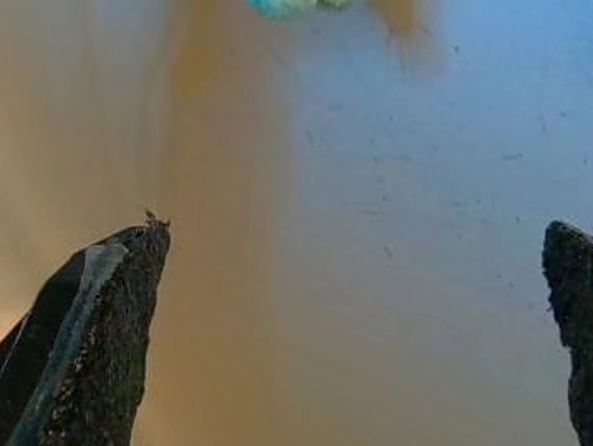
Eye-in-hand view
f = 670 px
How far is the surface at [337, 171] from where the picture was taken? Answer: 31.2 centimetres
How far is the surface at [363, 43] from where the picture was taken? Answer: 26.5 centimetres
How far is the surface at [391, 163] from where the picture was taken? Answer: 28.6 centimetres
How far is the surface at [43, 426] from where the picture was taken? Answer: 6.9 centimetres
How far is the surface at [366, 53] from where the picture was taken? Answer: 26.6 centimetres
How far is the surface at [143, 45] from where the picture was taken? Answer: 37.8 centimetres
